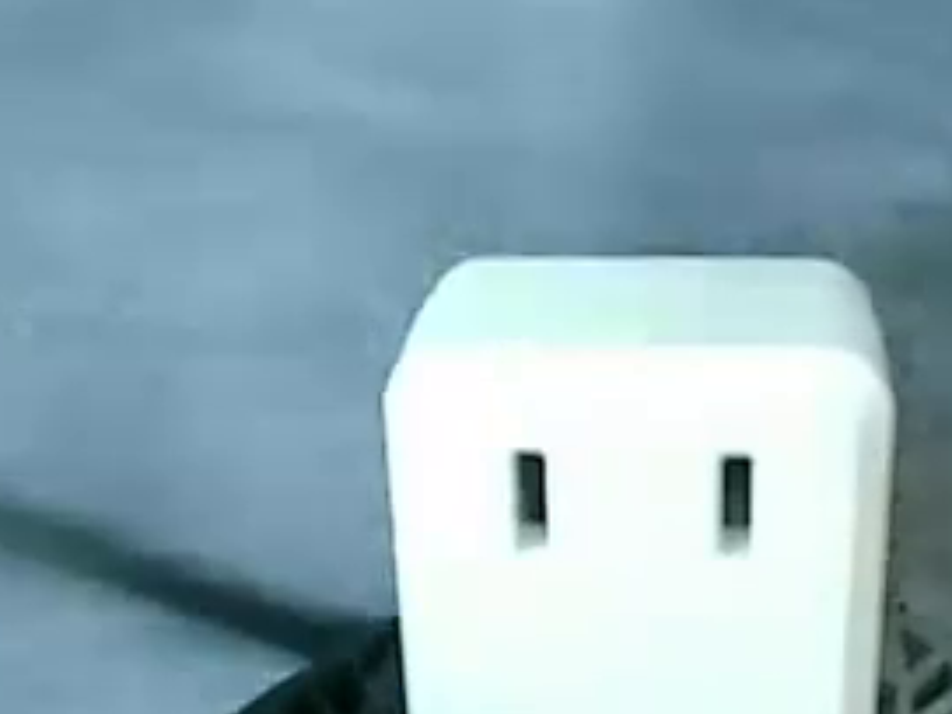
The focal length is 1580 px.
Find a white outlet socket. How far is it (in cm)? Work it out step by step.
Position in the image: (635, 603)
Edges: (401, 638), (880, 644)
Apparent size = √((880 − 401)² + (644 − 638)²) = 479 px
Actual size ≈ 3.3 cm
Depth = focal length × actual size ÷ apparent size = 1580 × 3.3 ÷ 479 = 10.9 cm
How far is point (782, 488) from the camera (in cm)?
10.0
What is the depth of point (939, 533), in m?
0.125
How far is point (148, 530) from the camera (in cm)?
13.8
